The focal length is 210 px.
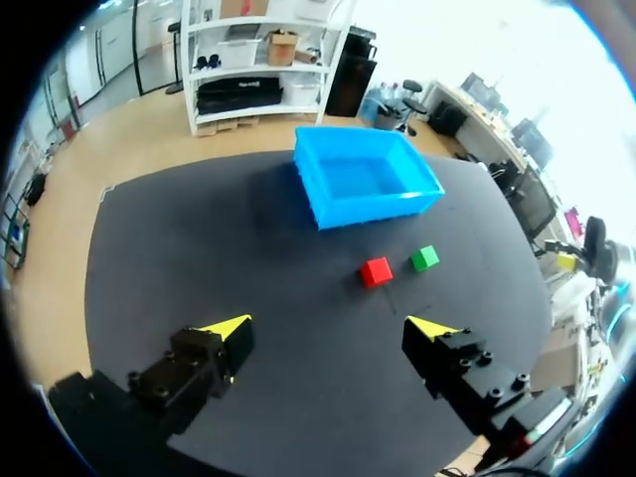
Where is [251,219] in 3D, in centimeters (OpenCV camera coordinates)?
(-11.1, -3.5, 29.1)

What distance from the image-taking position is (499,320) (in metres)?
0.31

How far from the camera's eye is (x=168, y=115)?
4.429 ft

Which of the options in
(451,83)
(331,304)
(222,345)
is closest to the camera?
(222,345)

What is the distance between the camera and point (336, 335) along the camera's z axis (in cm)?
24.3

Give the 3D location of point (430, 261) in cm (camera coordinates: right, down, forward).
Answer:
(15.9, 2.9, 29.4)

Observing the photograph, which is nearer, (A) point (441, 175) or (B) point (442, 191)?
(B) point (442, 191)

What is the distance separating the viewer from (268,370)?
8.11 inches

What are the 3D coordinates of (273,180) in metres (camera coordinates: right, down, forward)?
(-0.091, -0.106, 0.334)

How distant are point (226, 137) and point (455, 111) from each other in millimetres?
2693

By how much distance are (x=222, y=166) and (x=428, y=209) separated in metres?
0.41

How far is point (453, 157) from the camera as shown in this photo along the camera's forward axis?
204.9cm

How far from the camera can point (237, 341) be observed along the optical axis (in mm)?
93

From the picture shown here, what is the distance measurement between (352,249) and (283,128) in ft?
5.24

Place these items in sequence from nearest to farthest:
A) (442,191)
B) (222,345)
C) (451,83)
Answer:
(222,345), (442,191), (451,83)

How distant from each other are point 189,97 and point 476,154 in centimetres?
323.1

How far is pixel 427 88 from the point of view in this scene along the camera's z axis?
1821 millimetres

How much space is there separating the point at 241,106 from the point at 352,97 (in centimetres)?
101.6

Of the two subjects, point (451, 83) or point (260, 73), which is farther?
point (451, 83)

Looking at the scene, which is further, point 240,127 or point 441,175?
point 240,127

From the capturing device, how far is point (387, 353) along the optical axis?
0.800 ft

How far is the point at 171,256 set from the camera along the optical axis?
0.23 meters

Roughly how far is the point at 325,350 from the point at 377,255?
0.16 metres
